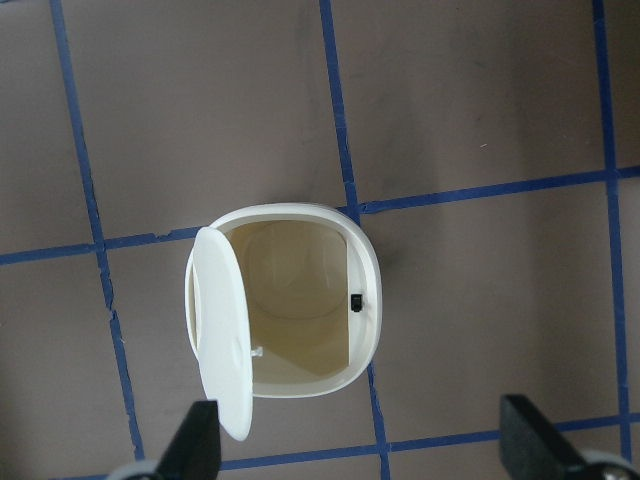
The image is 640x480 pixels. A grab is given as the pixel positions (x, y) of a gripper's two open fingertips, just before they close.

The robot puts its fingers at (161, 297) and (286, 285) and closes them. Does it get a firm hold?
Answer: Yes

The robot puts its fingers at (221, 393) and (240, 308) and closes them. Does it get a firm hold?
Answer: No

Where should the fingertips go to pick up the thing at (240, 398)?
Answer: [[173, 354], [290, 335]]

